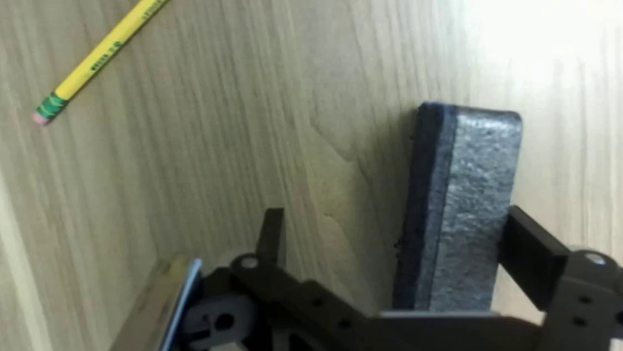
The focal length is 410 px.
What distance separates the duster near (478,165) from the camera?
147 mm.
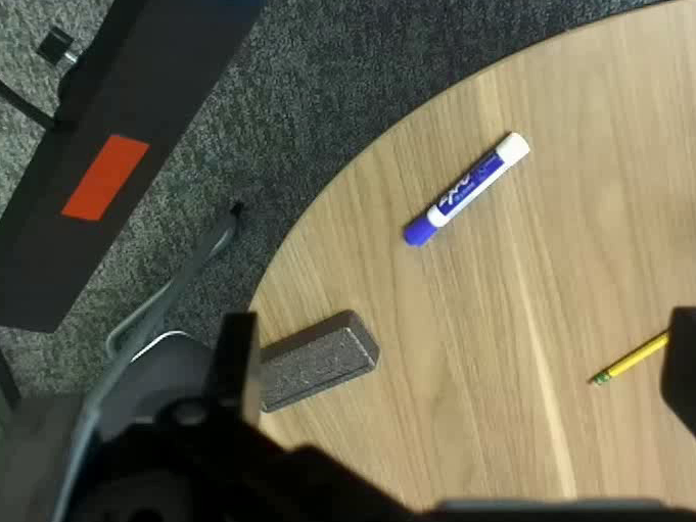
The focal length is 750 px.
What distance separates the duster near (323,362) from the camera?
679 mm.
